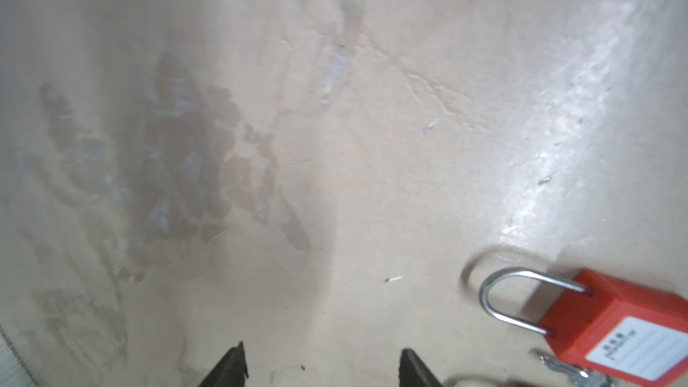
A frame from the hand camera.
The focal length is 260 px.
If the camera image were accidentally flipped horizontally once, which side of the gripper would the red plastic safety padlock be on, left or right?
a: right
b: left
b

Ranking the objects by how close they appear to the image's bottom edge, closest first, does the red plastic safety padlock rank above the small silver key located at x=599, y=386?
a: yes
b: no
b

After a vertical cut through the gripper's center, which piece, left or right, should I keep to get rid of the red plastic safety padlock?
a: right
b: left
b

